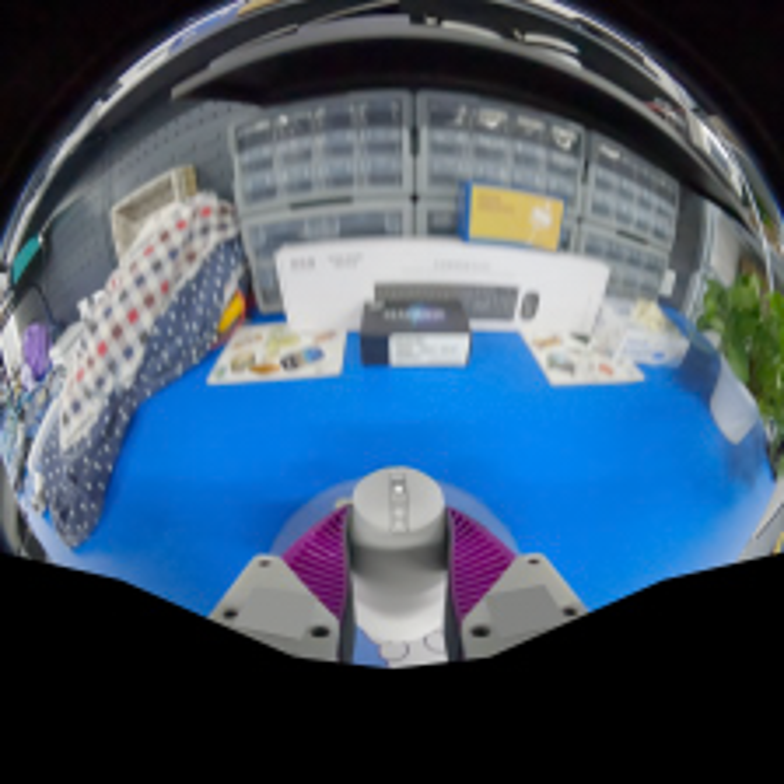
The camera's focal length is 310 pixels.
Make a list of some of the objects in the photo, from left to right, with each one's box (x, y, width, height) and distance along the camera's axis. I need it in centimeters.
1. sticker sheet: [206, 322, 140, 63]; 44.2 cm
2. purple object: [284, 508, 66, 112]; 10.1 cm
3. small black box: [360, 301, 112, 67]; 37.6 cm
4. purple object: [448, 511, 66, 112]; 10.0 cm
5. yellow box: [462, 186, 102, 66]; 34.6 cm
6. sticker sheet: [522, 329, 122, 56]; 41.5 cm

